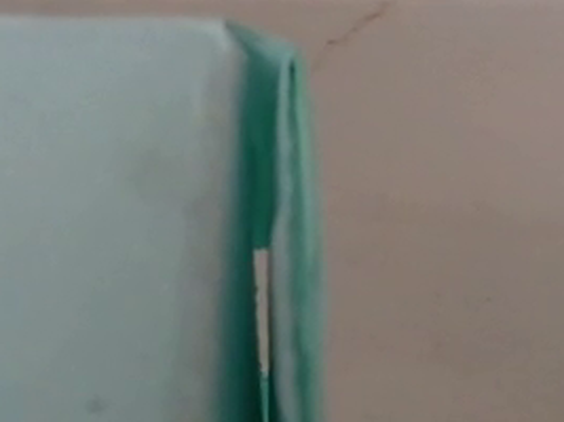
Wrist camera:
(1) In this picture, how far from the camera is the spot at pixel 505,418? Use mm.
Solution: The spot at pixel 505,418 sits about 155 mm away.
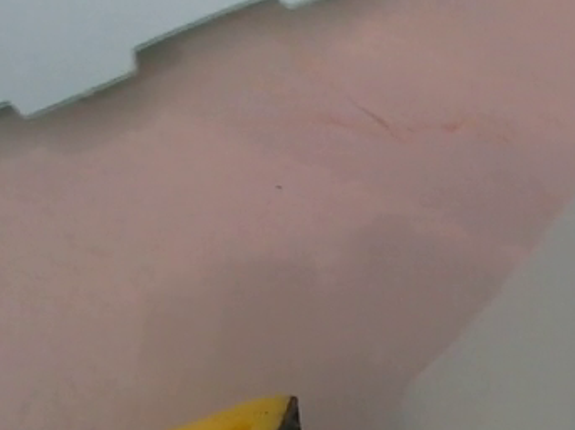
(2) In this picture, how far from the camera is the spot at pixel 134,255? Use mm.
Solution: The spot at pixel 134,255 sits about 113 mm away.
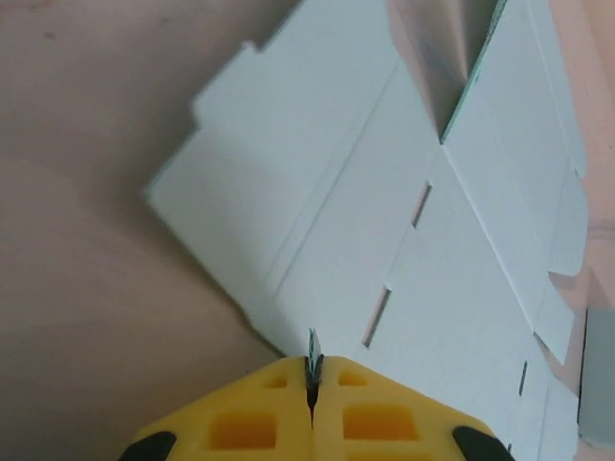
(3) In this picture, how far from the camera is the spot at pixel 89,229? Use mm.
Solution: The spot at pixel 89,229 sits about 72 mm away.
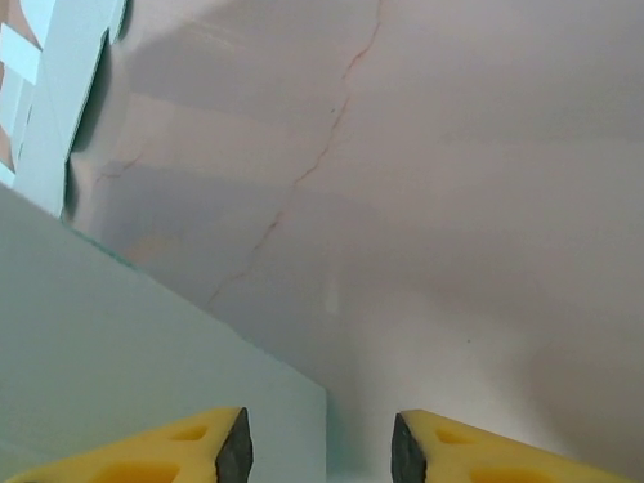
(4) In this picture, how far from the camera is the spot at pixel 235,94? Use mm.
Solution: The spot at pixel 235,94 sits about 187 mm away.
